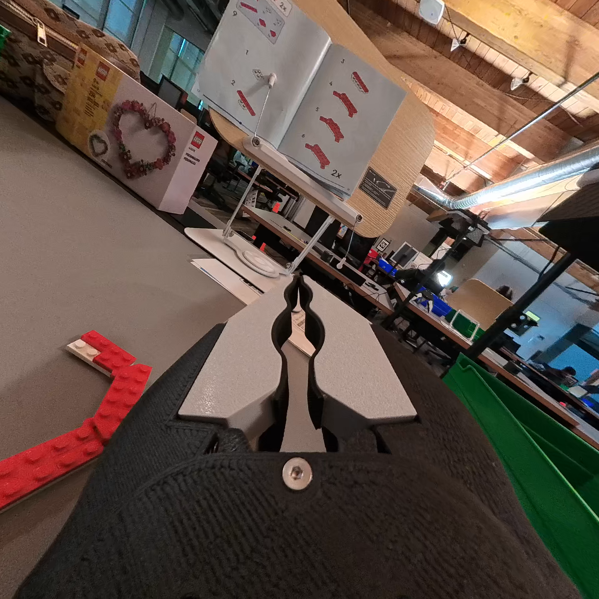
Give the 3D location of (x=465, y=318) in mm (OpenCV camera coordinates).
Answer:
(1084, 121, 1637)

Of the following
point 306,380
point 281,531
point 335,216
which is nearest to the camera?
point 281,531

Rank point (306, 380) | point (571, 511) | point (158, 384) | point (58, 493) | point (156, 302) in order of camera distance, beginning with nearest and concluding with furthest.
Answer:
point (158, 384), point (58, 493), point (571, 511), point (156, 302), point (306, 380)

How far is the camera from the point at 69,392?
13.2 cm

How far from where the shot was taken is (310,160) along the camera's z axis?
1.180ft

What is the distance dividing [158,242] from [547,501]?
0.410 meters

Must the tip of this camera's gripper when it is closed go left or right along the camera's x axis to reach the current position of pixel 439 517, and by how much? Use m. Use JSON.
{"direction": "right", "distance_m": 0.025}

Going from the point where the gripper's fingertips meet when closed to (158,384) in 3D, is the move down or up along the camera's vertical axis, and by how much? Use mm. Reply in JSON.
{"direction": "down", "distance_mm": 38}

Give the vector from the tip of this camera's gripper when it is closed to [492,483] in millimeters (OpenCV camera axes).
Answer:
(40, 52, -101)

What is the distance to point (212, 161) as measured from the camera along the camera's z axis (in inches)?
150.41

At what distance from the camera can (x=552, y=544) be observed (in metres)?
0.134

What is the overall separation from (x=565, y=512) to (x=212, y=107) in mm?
480

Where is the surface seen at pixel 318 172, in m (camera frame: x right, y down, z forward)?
(0.027, -0.184, 0.362)

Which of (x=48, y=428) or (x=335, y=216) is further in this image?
(x=335, y=216)

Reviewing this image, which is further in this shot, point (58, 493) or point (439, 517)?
point (58, 493)

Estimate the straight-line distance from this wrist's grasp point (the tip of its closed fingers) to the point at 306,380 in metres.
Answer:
0.145

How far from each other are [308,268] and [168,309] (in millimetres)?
1580

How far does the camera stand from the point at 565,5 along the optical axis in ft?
7.151

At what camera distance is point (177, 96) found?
3054 millimetres

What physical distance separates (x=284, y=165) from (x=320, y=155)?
0.055 metres

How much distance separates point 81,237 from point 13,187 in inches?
3.26

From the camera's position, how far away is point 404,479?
0.049 metres

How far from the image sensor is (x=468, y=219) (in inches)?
54.30

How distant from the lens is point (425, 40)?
3405 mm

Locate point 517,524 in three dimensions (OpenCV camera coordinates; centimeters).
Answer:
(4.0, 4.2, 4.7)

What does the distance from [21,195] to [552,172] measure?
14.232 feet
